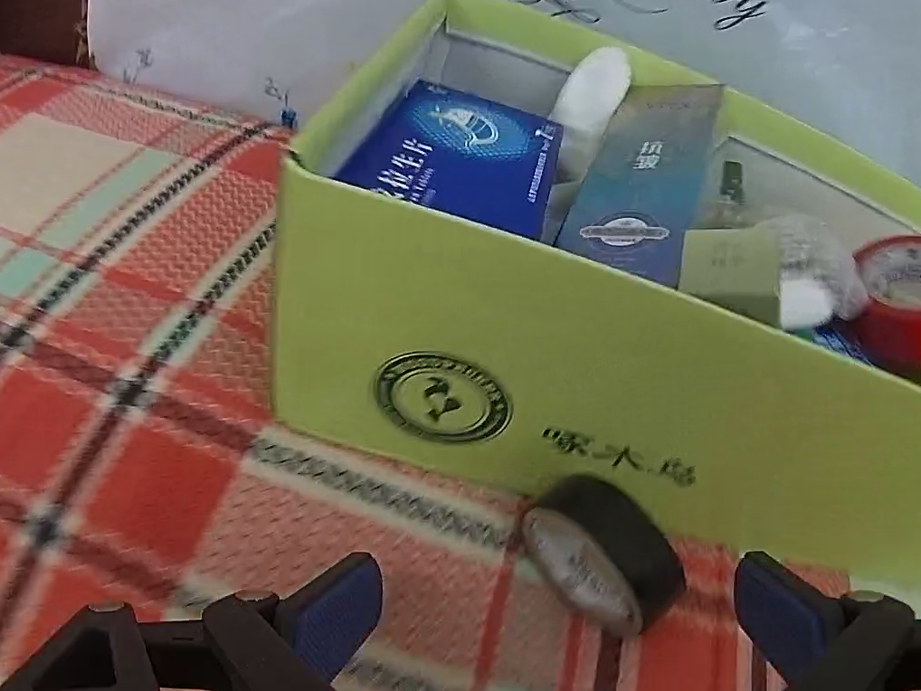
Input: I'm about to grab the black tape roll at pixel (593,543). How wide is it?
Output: Approximately 0.044 metres.
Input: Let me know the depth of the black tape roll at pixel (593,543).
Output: It's about 0.165 metres away.
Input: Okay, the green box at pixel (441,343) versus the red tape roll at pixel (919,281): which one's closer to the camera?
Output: It's the green box.
